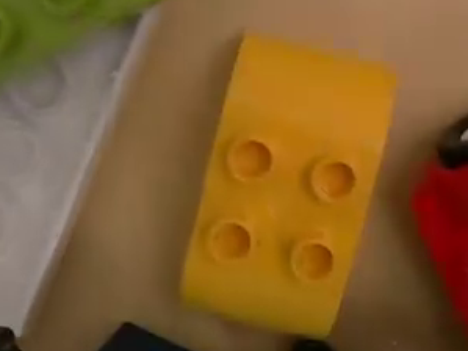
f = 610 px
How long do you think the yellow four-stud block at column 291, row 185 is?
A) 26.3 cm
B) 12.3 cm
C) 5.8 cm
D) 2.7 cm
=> C)
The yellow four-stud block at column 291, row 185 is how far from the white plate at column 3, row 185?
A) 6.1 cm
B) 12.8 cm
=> A)
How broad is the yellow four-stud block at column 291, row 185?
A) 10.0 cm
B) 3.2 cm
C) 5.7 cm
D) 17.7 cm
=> B)
